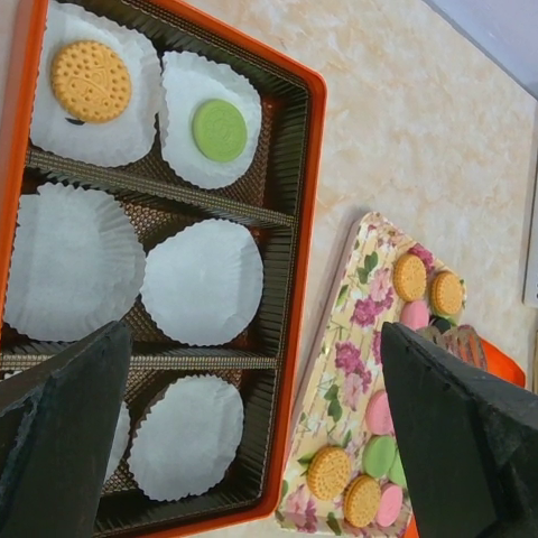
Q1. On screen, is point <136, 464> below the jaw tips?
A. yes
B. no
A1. A. yes

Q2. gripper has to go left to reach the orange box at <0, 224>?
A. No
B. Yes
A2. B. Yes

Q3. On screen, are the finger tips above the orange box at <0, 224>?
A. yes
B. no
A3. B. no

